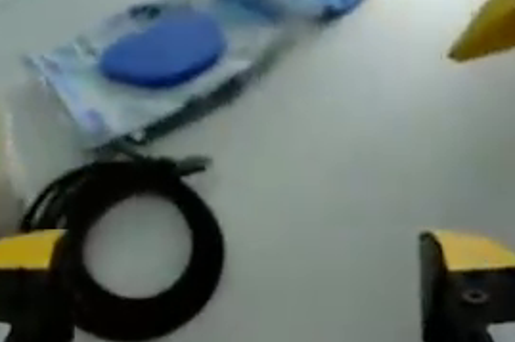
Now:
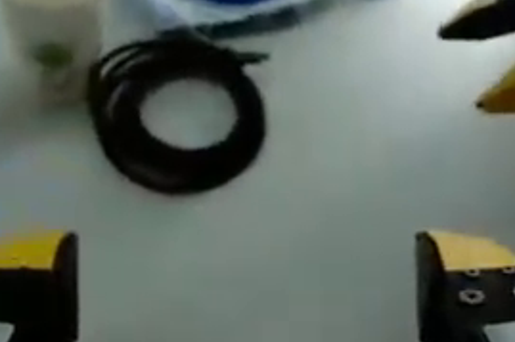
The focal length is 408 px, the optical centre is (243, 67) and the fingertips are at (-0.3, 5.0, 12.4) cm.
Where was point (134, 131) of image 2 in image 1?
[83, 283]
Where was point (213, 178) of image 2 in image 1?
[176, 320]
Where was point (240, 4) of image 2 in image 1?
[176, 86]
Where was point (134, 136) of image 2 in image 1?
[85, 288]
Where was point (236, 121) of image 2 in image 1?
[190, 248]
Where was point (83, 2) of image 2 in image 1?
out of view
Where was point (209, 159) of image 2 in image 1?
[168, 302]
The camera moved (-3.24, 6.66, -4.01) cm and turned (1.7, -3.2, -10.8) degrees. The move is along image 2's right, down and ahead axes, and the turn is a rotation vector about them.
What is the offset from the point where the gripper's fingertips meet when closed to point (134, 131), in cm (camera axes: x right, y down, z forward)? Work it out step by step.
In image 1: (83, 283)
Lens distortion: too large to triangulate
Depth ≈ 22.1 cm
Right of the camera ≈ -6.2 cm
Down from the camera ≈ 3.6 cm
Offset = (right, down, depth) − fingertips = (-6.2, 3.6, 22.1) − (-0.3, 5.0, 12.4) = (-5.9, -1.4, 9.7) cm
Between the fingers? no
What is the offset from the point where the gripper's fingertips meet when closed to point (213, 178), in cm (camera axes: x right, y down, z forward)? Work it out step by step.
In image 1: (176, 320)
Lens distortion: too large to triangulate
Depth ≈ 21.3 cm
Right of the camera ≈ -1.6 cm
Down from the camera ≈ 6.0 cm
Offset = (right, down, depth) − fingertips = (-1.6, 6.0, 21.3) − (-0.3, 5.0, 12.4) = (-1.3, 1.0, 8.9) cm
Between the fingers? no
